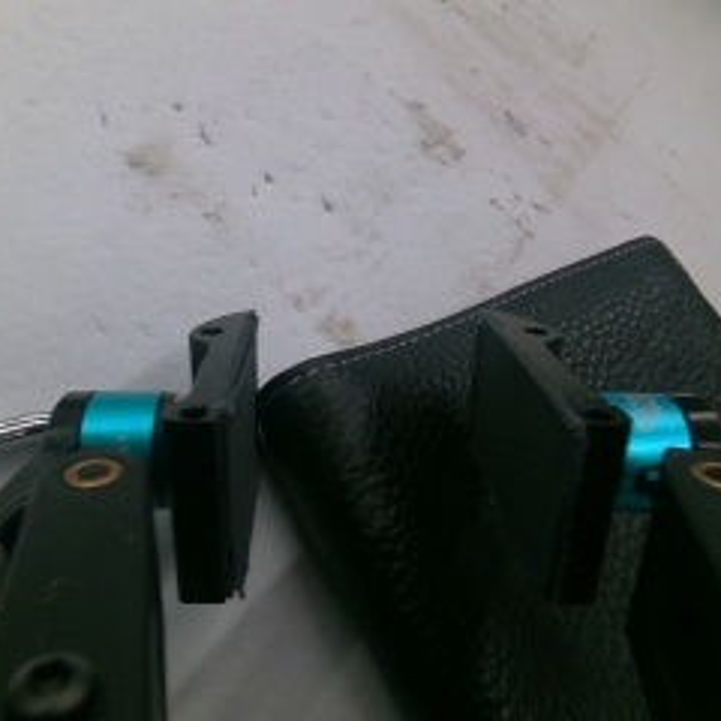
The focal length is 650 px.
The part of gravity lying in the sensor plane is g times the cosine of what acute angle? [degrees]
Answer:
53
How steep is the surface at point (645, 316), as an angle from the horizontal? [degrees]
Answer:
2
